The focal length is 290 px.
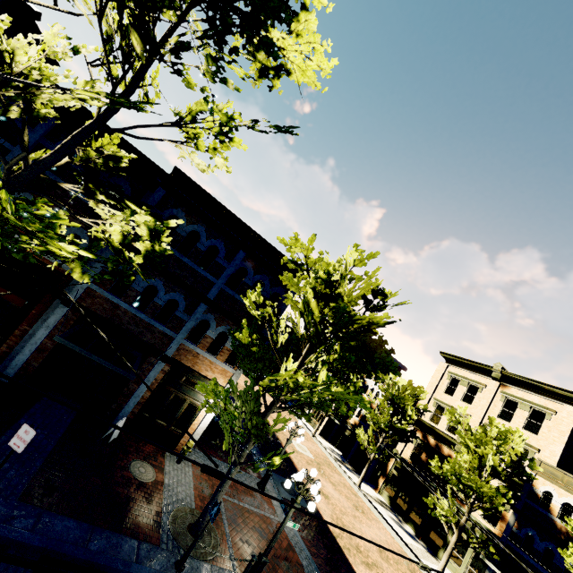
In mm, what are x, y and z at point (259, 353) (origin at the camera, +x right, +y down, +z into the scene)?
(-981, 2397, 10297)

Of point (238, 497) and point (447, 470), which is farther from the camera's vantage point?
point (447, 470)

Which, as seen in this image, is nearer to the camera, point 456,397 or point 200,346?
point 200,346

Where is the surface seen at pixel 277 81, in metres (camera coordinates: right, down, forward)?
(-0.30, -7.21, 10.05)

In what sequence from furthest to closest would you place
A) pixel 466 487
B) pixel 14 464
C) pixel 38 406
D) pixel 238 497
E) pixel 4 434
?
pixel 466 487, pixel 238 497, pixel 38 406, pixel 4 434, pixel 14 464

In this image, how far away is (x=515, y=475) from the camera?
1847 cm

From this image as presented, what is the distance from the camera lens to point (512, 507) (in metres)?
18.7

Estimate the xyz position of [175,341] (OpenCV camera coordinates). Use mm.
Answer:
(-4562, 2254, 11727)

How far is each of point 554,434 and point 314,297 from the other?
22.7m

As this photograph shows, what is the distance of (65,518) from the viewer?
22.8 feet

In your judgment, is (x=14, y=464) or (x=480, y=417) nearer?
(x=14, y=464)

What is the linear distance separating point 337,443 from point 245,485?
35135 millimetres

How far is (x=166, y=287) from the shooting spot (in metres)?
11.7

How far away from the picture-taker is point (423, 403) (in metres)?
28.3

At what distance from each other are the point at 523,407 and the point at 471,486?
8.87 meters

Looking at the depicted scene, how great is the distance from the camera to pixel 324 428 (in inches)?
1351

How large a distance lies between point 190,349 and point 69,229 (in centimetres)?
648

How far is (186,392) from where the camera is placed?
1234 cm

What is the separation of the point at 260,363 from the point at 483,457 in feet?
56.2

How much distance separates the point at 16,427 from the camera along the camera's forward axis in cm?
845

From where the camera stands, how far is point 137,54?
6770 millimetres

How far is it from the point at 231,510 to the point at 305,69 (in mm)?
16291

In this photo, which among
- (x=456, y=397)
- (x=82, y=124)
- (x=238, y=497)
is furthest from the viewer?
(x=456, y=397)
